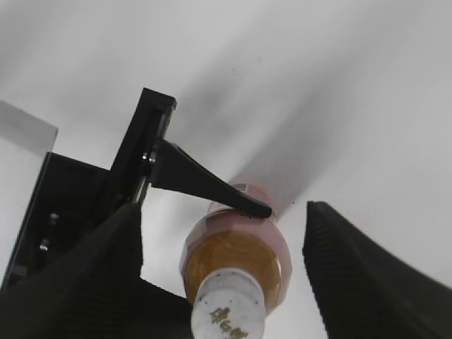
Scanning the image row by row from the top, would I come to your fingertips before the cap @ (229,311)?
yes
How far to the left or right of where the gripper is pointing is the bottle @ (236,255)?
right by 7 millimetres
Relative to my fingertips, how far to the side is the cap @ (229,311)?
right by 2 millimetres
